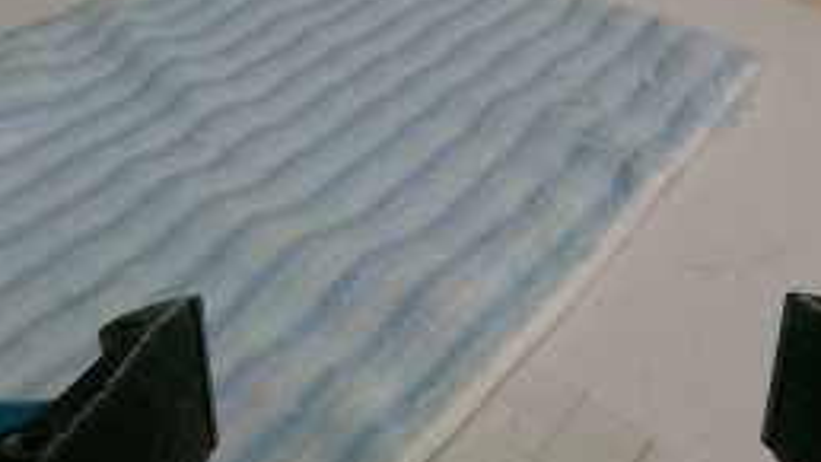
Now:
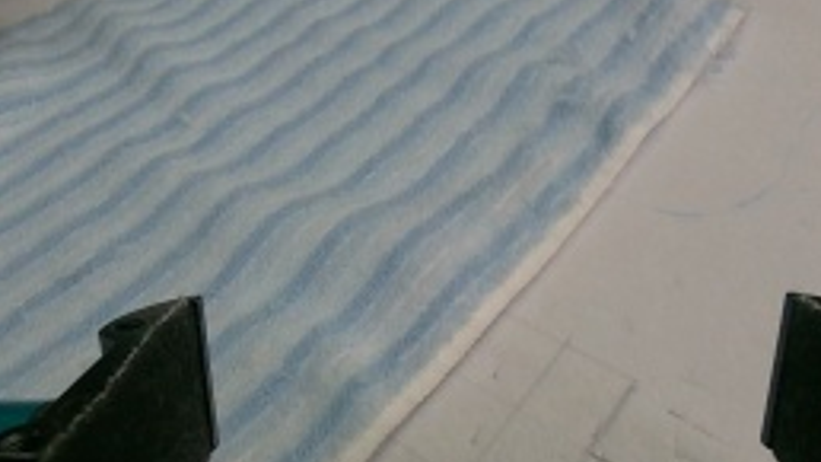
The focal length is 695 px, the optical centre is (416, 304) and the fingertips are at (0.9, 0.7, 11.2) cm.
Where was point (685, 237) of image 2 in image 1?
[703, 292]
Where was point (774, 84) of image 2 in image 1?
[790, 140]
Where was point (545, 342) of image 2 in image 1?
[563, 393]
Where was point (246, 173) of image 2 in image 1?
[262, 199]
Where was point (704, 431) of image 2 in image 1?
out of view
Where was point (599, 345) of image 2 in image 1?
[617, 399]
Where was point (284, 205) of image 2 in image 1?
[302, 235]
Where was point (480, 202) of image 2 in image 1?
[500, 244]
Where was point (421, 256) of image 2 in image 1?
[441, 297]
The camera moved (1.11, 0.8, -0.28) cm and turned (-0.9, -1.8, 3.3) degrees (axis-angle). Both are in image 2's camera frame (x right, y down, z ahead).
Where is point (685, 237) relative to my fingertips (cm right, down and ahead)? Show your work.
In image 1: (703, 292)
Lens distortion: small
Corrected for the turn = (703, 292) rotated by (0.9, 1.8, -3.3) degrees = (728, 263)
Shift in x = 728 - 685 = 43 px
Pixels from centre = 728 - 416 = 312 px
Depth = (focal length * move right - pixels from centre * move ahead) / shift = (695 * 1.11 - 312 * (-0.28)) / 43 = (771.45 - (-87.36)) / 43 = 858.81 / 43 = 20.0 cm
Right of the camera = (x - centre x) * depth / focal length = (685 - 416) * 20.0 / 695 = 7.7 cm
Down from the camera = (y - centre y) * depth / focal length = (237 - 304) * 20.0 / 695 = -1.9 cm
From the fingertips = (right, down, depth) - fingertips = (7.7, -1.9, 20.0) - (0.9, 0.7, 11.2) = (6.8, -2.6, 8.8) cm
Would closing now pinch that exact spot? no
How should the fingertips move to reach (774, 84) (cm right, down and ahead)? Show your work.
In image 1: (790, 140)
Lens distortion: small
Corrected for the turn = (790, 140) rotated by (0.9, 1.8, -3.3) degrees = (810, 103)
Shift in x = 810 - 774 = 36 px
Pixels from centre = 810 - 416 = 394 px
Depth = (focal length * move right - pixels from centre * move ahead) / shift = (695 * 1.11 - 394 * (-0.28)) / 36 = (771.45 - (-110.32)) / 36 = 881.77 / 36 = 24.5 cm
Right of the camera ~ 12.8 cm
Down from the camera ~ -7.8 cm
From the fingertips = (right, down, depth) - fingertips = (12.8, -7.8, 24.5) - (0.9, 0.7, 11.2) = (11.9, -8.5, 13.3) cm
Would closing now pinch that exact spot? no
